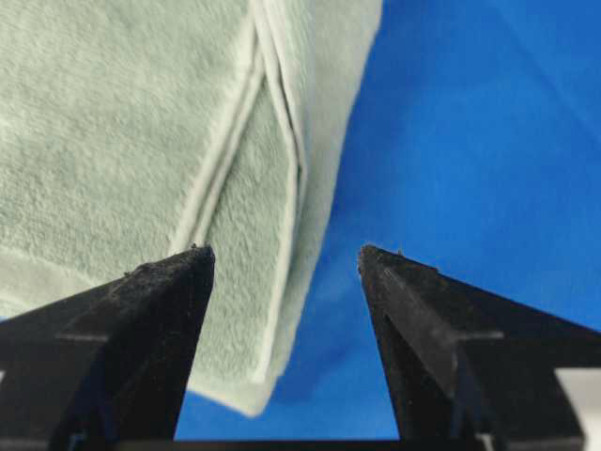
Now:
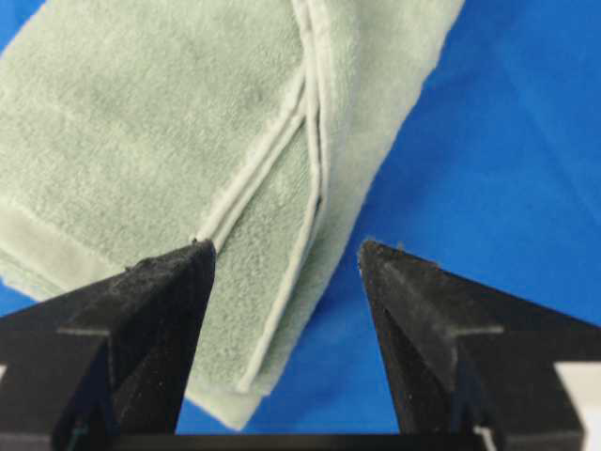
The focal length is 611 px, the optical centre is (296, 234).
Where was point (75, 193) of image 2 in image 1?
[33, 209]
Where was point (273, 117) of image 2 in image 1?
[230, 82]
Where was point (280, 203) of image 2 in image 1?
[257, 178]
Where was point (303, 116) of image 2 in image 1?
[263, 75]
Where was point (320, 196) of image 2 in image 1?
[299, 166]
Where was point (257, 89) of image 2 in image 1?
[205, 52]
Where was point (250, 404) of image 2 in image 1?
[266, 389]
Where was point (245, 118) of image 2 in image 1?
[199, 89]
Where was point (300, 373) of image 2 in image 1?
[306, 331]
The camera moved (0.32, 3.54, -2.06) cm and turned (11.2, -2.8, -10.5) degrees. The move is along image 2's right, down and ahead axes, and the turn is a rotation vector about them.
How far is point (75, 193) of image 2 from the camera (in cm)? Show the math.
In image 1: (33, 209)
Lens distortion: small
Corrected for the turn = (33, 209) rotated by (-11.2, 2.8, 10.5) degrees = (65, 283)
Shift in y = 283 - 193 = 90 px
Pixels from centre = 283 - 234 = 49 px
Depth = (focal length * move down - pixels from centre * move ahead) / shift = (611 * 3.54 - 49 * (-2.06)) / 90 = (2162.94 - (-100.94)) / 90 = 2263.88 / 90 = 25.2 cm
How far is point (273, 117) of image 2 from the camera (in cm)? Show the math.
In image 1: (230, 82)
Lens distortion: small
Corrected for the turn = (230, 82) rotated by (-11.2, 2.8, 10.5) degrees = (279, 198)
Shift in y = 198 - 117 = 81 px
Pixels from centre = 198 - 234 = -36 px
Depth = (focal length * move down - pixels from centre * move ahead) / shift = (611 * 3.54 - (-36) * (-2.06)) / 81 = (2162.94 - 74.16) / 81 = 2088.78 / 81 = 25.8 cm
